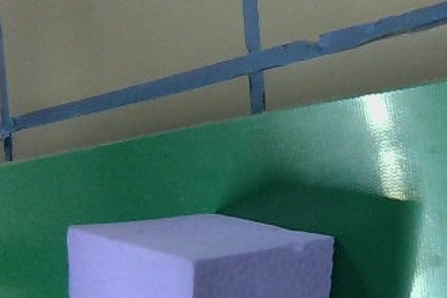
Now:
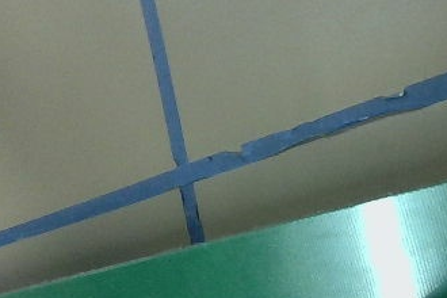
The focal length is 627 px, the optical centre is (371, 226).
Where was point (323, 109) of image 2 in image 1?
[411, 3]
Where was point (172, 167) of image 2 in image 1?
[244, 53]
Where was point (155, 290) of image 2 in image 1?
[230, 154]
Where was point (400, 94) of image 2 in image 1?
out of view
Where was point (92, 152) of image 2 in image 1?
[161, 33]
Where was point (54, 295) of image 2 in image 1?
[122, 155]
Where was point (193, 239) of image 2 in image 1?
hidden
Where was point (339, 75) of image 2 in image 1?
out of view
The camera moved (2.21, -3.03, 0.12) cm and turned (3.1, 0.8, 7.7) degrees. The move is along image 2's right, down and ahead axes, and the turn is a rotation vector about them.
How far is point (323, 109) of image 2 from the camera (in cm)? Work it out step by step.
Same point in image 1: (411, 3)
Lens distortion: small
With the camera's turn undone = (411, 3) rotated by (-3.1, -0.8, -7.7) degrees = (374, 38)
Parallax in y = 38 - 109 = -71 px
Pixels from centre = 38 - 226 = -188 px
Depth = (focal length * move down - pixels from centre * move ahead) / parallax = (627 * (-3.03) - (-188) * 0.12) / (-71) = (-1899.81 - (-22.56)) / (-71) = -1877.25 / (-71) = 26.4 cm
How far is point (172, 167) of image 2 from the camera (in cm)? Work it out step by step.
Same point in image 1: (244, 53)
Lens distortion: small
With the camera's turn undone = (244, 53) rotated by (-3.1, -0.8, -7.7) degrees = (217, 107)
Parallax in y = 107 - 167 = -60 px
Pixels from centre = 107 - 226 = -119 px
Depth = (focal length * move down - pixels from centre * move ahead) / parallax = (627 * (-3.03) - (-119) * 0.12) / (-60) = (-1899.81 - (-14.28)) / (-60) = -1885.53 / (-60) = 31.4 cm
